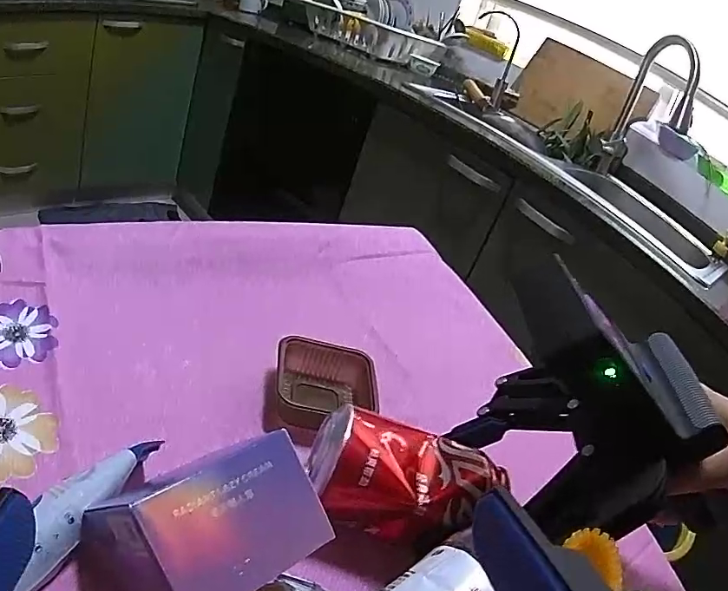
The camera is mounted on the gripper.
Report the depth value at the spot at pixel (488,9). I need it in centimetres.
Roughly 152.7 centimetres.
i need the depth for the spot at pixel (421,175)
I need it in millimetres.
Roughly 1117 millimetres.
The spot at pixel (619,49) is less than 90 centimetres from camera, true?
nope
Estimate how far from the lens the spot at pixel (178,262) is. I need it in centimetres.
The depth is 42.0 centimetres.
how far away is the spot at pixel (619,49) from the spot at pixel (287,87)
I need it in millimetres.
About 957 millimetres apart.
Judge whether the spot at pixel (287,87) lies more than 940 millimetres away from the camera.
yep
